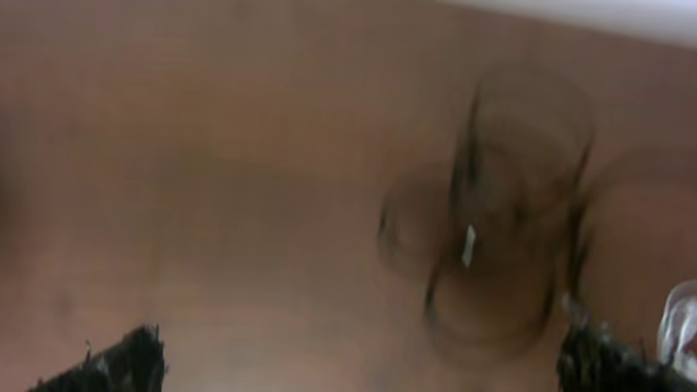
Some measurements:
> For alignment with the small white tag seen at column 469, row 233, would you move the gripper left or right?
To bring the tool in line with the small white tag seen at column 469, row 233, nudge it right.
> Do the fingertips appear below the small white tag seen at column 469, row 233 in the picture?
Yes.
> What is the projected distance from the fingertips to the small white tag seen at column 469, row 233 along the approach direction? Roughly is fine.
The small white tag seen at column 469, row 233 lies ahead of the gripper tips, along the gripper axis, by 32 centimetres.
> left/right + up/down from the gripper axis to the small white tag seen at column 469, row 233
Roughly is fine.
In the gripper's own frame, pointing the fingers straight at the small white tag seen at column 469, row 233 calls for a shift of 13 centimetres right and 12 centimetres down.
